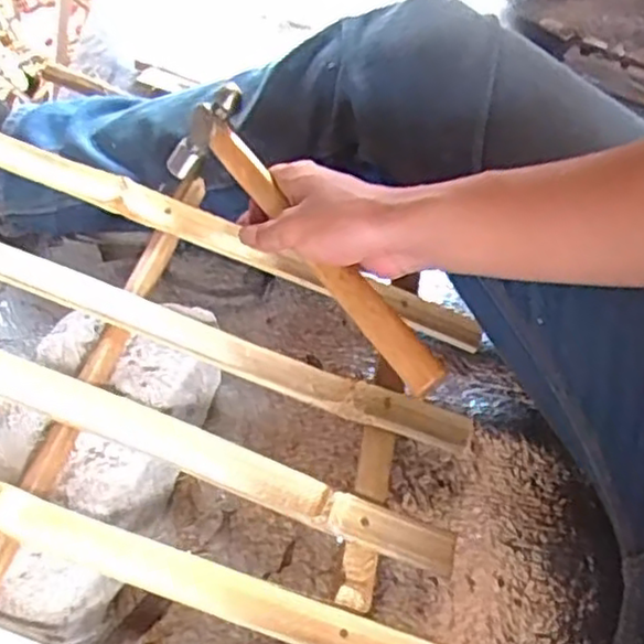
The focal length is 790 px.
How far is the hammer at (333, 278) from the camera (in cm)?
51.5
